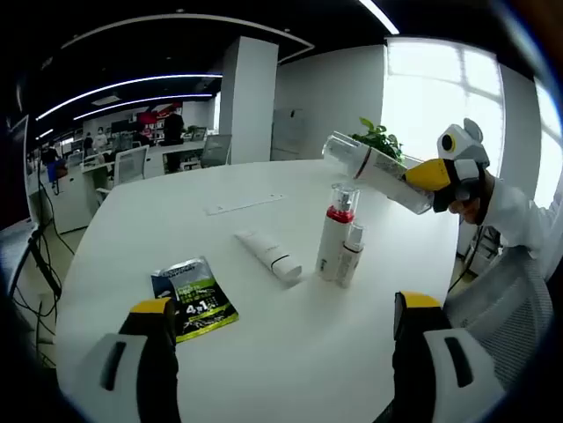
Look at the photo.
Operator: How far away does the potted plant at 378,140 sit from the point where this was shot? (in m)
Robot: 0.869 meters
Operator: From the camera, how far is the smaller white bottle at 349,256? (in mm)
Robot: 270 millimeters
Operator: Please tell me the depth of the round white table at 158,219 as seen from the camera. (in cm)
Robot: 44.3 centimeters
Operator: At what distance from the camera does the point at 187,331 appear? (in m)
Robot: 0.189 meters
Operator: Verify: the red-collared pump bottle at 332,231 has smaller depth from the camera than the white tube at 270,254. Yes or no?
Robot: yes
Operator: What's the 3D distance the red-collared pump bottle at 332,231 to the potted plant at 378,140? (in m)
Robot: 0.847 meters
